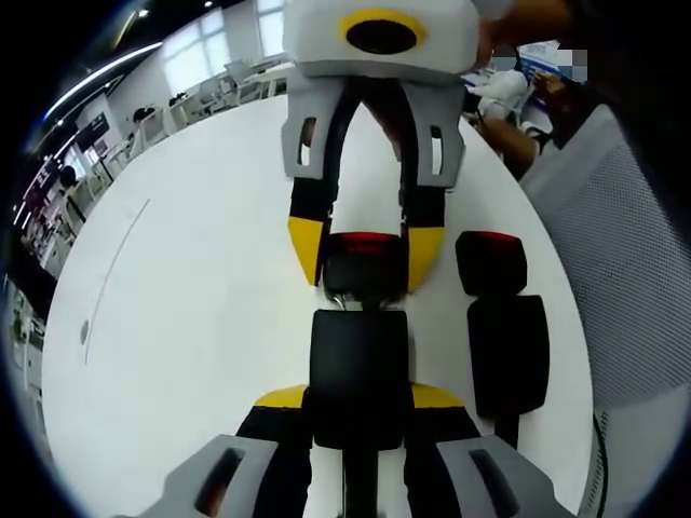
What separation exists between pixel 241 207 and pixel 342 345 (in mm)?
183

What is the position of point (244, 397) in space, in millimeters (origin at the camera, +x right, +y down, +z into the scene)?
(-73, 82, 124)

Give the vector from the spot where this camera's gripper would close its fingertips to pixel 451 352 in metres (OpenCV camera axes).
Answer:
(0.060, -0.007, 0.021)

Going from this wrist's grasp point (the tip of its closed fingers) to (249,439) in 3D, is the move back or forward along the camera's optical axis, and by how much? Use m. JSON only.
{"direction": "back", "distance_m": 0.061}

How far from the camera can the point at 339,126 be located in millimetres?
113

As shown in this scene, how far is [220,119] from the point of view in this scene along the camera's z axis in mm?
396

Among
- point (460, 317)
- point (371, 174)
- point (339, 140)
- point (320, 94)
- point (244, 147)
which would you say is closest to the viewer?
point (320, 94)

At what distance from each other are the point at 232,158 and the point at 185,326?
24.6 centimetres

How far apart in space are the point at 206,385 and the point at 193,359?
0.078 feet

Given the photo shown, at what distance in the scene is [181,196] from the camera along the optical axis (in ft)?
0.768

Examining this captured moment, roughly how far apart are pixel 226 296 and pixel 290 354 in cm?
7.3

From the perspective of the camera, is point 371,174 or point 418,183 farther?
point 371,174

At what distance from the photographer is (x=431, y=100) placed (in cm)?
8.8

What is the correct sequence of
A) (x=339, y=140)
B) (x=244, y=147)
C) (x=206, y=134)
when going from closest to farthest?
(x=339, y=140)
(x=244, y=147)
(x=206, y=134)

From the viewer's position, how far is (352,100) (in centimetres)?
10.3

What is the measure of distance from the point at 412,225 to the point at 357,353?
77mm

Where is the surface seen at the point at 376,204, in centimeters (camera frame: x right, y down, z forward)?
(1.9, -6.4, 20.2)

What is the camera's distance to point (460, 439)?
54mm

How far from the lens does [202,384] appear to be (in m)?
0.126

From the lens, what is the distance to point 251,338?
14.5cm

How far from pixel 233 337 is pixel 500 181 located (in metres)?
0.321

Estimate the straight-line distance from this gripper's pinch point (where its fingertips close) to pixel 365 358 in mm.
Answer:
21

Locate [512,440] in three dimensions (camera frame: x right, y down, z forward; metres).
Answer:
(0.094, 0.099, 0.085)

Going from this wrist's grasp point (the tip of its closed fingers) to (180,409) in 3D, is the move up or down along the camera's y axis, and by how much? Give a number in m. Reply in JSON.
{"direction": "down", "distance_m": 0.045}

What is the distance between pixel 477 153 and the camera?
257 mm

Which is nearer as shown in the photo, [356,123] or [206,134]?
[356,123]

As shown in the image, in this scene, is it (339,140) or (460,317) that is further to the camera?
(460,317)
